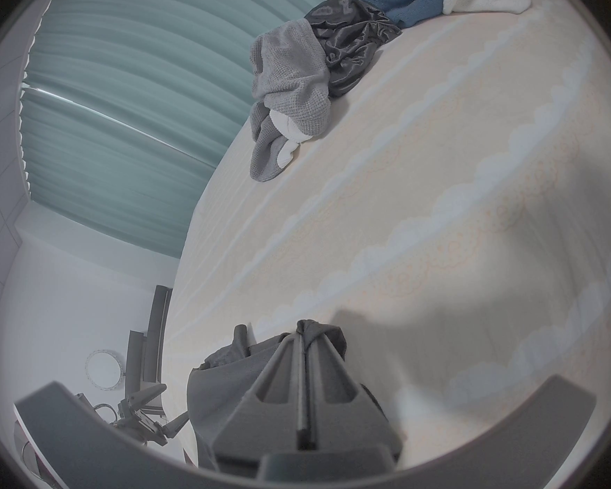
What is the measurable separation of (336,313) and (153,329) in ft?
8.559

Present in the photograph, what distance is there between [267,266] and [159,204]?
2.080 meters

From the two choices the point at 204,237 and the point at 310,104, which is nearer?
the point at 310,104

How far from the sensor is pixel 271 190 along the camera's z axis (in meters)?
0.238

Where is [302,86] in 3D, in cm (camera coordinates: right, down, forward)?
(-0.2, -15.7, 14.4)

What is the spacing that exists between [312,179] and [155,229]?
2444mm

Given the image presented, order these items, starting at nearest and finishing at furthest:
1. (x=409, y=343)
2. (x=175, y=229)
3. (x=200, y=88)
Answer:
(x=409, y=343)
(x=200, y=88)
(x=175, y=229)

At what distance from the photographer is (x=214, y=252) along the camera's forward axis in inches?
14.57

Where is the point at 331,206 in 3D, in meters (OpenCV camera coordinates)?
(0.021, -0.030, 0.142)

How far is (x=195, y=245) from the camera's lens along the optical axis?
2.109 ft

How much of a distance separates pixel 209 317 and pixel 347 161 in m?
0.317

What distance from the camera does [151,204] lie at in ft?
4.986

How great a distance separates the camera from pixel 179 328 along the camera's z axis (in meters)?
0.490

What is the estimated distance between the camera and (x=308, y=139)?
197 mm

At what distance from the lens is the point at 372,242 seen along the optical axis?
0.106 metres

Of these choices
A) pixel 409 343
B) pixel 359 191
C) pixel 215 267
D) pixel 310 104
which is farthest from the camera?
pixel 215 267

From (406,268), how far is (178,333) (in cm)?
67.2

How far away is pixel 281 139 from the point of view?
249 mm

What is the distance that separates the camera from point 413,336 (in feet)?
0.239

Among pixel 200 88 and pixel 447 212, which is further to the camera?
pixel 200 88

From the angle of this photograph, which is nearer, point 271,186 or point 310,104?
point 310,104

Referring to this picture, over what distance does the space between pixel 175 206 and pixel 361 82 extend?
2055mm

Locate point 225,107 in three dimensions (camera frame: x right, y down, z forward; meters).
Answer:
(-0.577, -0.990, 1.046)
